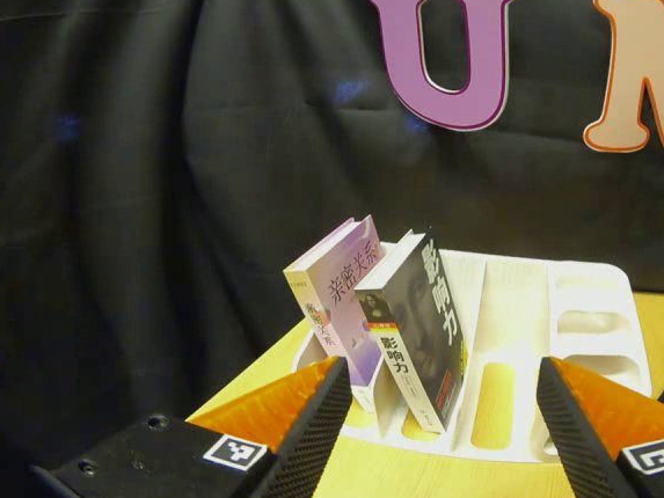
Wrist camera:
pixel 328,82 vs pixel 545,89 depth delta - 154 mm
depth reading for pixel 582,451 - 73 mm
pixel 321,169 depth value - 646 mm
